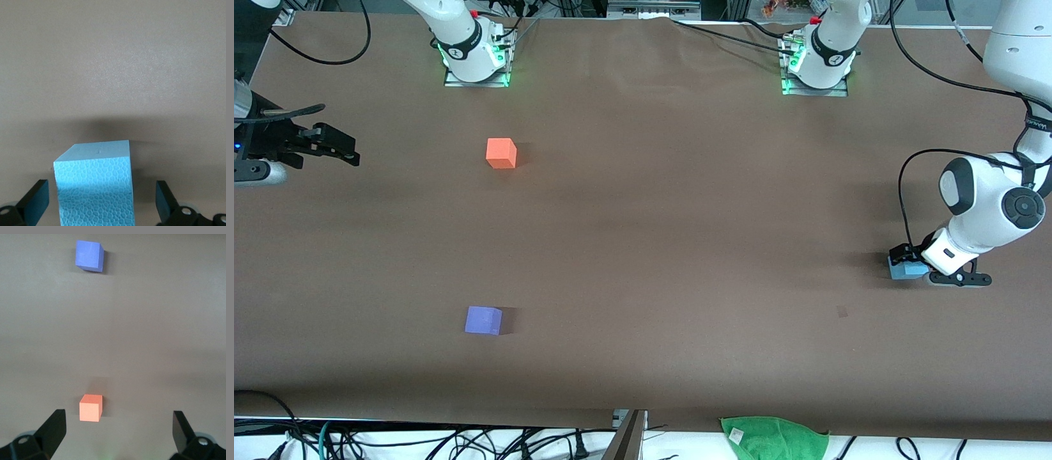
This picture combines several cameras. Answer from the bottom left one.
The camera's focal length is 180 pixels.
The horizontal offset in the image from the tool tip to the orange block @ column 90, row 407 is 11.7 centimetres to the left.
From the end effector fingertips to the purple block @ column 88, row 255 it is 43.5 centimetres.
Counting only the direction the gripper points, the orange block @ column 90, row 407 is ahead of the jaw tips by 38.4 centimetres.
